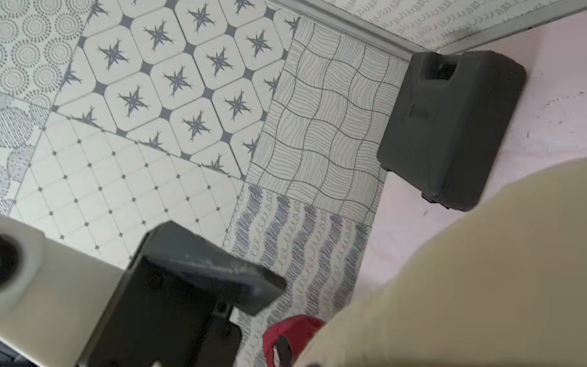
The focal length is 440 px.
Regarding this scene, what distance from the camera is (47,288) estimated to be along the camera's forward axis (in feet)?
0.675

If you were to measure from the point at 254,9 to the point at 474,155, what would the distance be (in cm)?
48.8

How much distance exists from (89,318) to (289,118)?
25.20 inches

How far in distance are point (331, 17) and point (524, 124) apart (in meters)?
0.434

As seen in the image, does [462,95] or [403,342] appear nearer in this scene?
[403,342]

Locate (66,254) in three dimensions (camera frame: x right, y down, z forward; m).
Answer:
(-0.104, 0.029, 0.214)

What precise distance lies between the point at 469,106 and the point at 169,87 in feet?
1.681

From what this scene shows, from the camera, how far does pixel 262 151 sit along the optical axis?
2.693ft

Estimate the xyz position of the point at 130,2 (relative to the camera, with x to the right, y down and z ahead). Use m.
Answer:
(-0.281, -0.296, 0.753)

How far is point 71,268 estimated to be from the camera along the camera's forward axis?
0.707ft

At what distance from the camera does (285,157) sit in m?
0.830

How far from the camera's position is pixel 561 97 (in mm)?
455

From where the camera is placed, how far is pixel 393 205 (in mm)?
774

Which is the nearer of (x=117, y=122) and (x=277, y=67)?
(x=117, y=122)

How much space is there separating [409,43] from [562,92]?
42.2cm

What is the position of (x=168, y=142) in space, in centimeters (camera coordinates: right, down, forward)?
(-21.7, -7.1, 78.4)

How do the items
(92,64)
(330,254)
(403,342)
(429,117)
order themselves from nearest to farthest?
(403,342)
(429,117)
(92,64)
(330,254)

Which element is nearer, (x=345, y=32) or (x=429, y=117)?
(x=429, y=117)

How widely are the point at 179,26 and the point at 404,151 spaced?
0.448 meters

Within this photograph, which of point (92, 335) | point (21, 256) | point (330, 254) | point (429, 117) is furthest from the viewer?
point (330, 254)

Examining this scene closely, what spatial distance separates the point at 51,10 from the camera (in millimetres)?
727

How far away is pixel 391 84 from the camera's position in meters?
0.865

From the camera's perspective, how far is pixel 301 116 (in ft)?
2.731
